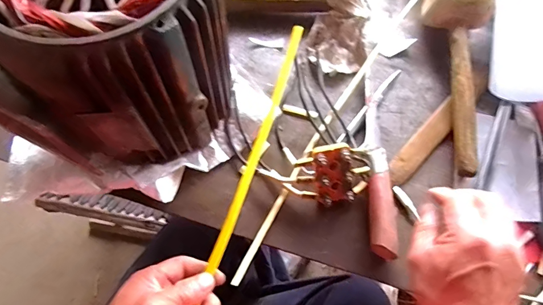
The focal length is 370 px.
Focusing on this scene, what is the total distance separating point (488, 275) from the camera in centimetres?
28.6

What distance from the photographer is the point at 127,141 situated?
0.34m

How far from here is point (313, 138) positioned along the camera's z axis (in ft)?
1.45

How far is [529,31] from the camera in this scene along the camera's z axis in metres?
0.45

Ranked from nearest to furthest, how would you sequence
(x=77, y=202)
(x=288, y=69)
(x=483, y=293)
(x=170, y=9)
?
(x=170, y=9) < (x=483, y=293) < (x=288, y=69) < (x=77, y=202)

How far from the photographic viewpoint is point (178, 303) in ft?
1.07

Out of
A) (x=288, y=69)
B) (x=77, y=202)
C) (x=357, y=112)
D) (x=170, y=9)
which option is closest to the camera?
(x=170, y=9)

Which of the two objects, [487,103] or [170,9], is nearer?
[170,9]

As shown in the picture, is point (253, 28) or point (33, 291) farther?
point (33, 291)

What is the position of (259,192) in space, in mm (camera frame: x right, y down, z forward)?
(-14, 45, 420)

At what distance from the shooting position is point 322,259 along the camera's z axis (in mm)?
410

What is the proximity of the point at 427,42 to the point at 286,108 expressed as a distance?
0.22m

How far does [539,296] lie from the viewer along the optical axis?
38.1 centimetres

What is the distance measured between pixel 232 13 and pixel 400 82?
0.24 metres

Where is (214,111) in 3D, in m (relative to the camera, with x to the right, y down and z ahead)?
(-0.058, -0.042, 0.381)

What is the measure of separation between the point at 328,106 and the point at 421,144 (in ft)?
0.40

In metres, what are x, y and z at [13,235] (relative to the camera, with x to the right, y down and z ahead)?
(-0.708, 0.229, 1.018)

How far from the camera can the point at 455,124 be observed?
0.44 m

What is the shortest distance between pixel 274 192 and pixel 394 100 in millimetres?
195

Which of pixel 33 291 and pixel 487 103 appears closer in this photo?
pixel 487 103

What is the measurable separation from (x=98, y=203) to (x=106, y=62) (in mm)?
603

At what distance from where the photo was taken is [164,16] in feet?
0.81

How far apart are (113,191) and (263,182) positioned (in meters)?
0.16
